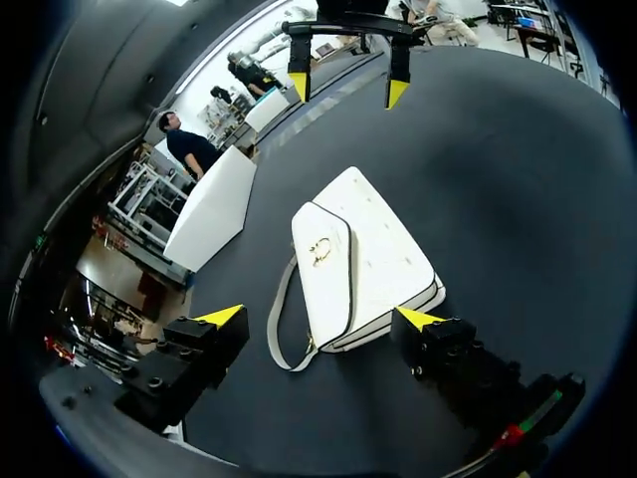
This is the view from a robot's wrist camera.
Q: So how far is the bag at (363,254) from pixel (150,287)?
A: 453.3 cm
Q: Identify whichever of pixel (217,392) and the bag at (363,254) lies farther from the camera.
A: pixel (217,392)
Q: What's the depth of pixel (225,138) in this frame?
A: 454.3 cm
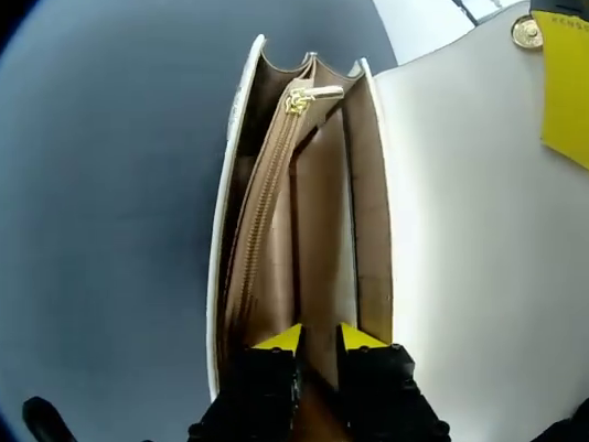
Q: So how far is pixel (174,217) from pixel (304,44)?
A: 25.0 cm
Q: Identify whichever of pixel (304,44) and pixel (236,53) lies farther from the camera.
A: pixel (304,44)
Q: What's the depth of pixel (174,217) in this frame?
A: 16.2 cm
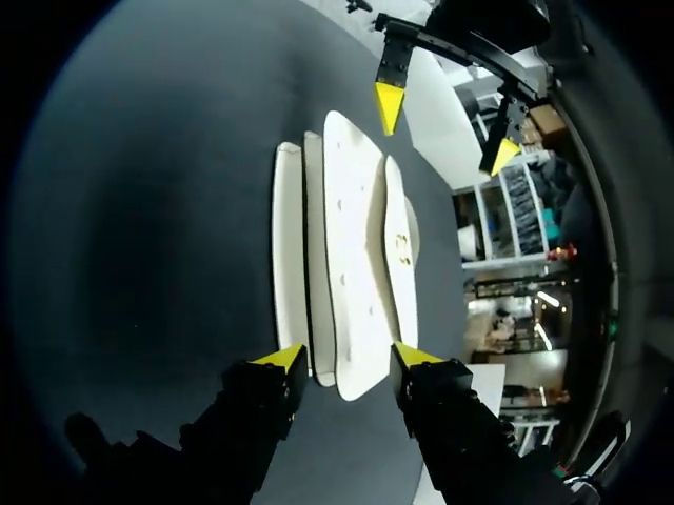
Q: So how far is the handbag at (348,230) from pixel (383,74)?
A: 11.7 cm
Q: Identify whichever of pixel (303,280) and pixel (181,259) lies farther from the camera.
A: pixel (303,280)
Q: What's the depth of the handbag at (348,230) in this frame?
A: 14.1 cm
